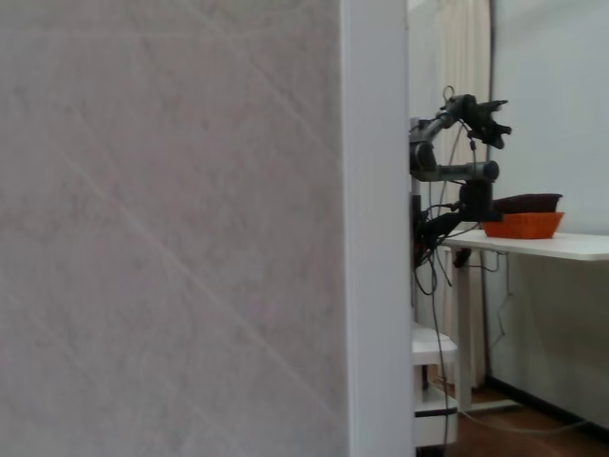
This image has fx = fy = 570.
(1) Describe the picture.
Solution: A pale, marble-patterned panel with a white edge fills the left side, while a black robot arm and a white table holding baskets are visible on the right.
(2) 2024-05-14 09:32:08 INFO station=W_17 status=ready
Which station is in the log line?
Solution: W_17
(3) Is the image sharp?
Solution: No, it's somewhat blurry
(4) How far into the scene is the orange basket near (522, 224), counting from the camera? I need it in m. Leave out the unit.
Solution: 1.623
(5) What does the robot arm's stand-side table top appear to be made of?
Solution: Smooth white laminate or similar board
